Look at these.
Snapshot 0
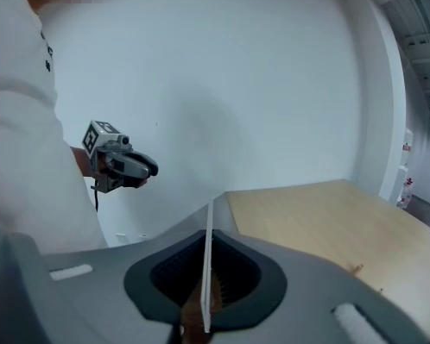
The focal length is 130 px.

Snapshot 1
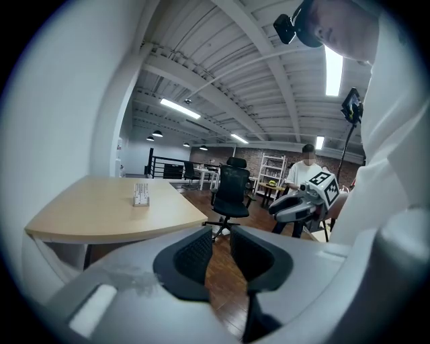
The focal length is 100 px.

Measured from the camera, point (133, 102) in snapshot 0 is 559 mm away.
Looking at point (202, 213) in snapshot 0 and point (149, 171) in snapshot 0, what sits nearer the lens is point (149, 171) in snapshot 0.
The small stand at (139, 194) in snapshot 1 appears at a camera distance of 532 mm.
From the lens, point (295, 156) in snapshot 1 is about 3488 mm away.
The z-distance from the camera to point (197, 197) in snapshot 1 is 2880 mm.
